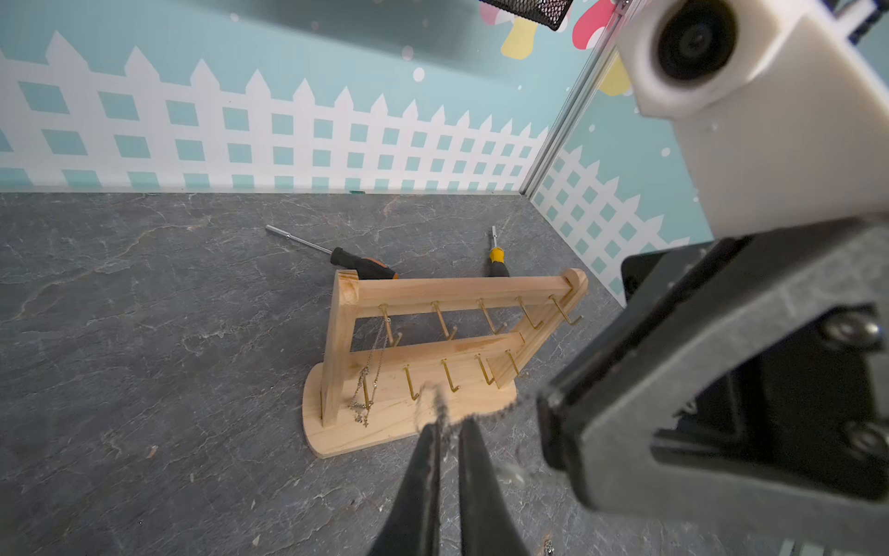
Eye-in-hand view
Which side of the fingers is the screwdriver located at 372,269 on, and how far over?
Left: 0.105 m

Estimate the camera's range to the screwdriver located at 372,269.
0.430 m

The light-wood jewelry display stand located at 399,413, relative to the gripper: left side or right side?
Left

what's the forward distance to the light-wood jewelry display stand from the fingertips along the gripper's axis
0.172 m

